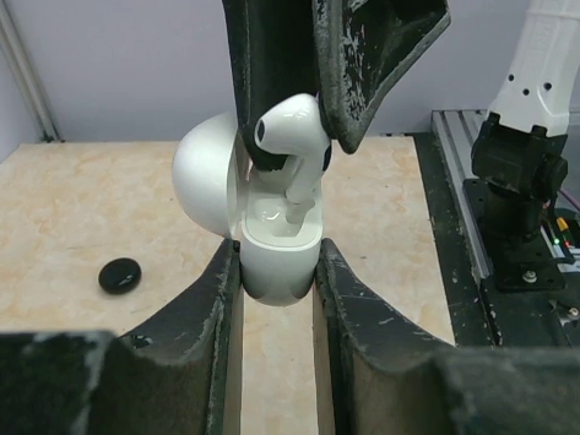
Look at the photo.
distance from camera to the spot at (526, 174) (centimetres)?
roughly 47.5 centimetres

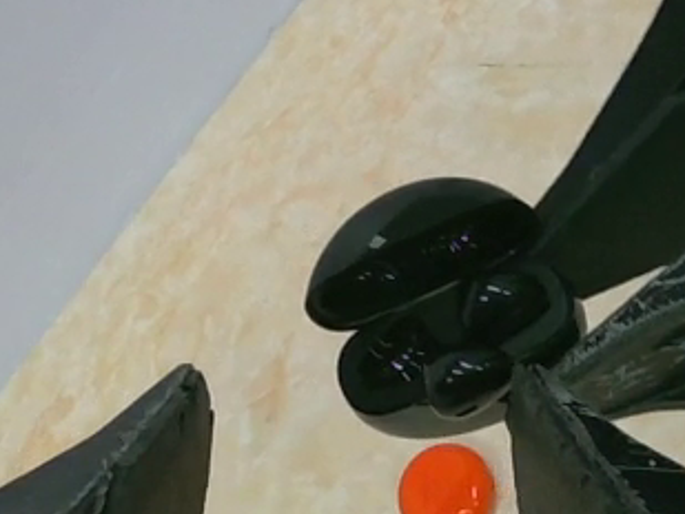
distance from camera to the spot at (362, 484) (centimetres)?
roughly 46.3 centimetres

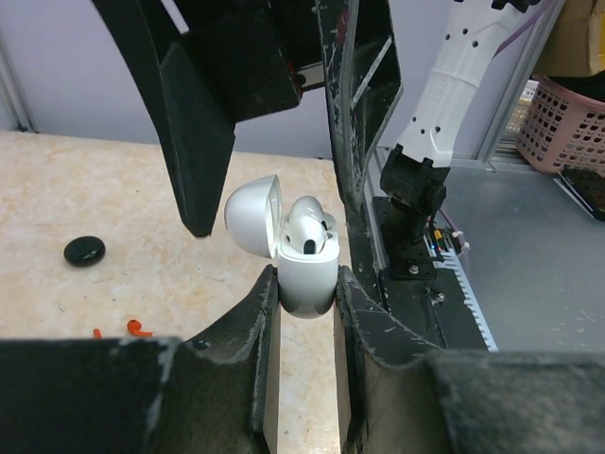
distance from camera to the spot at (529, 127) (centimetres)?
roughly 84.2 centimetres

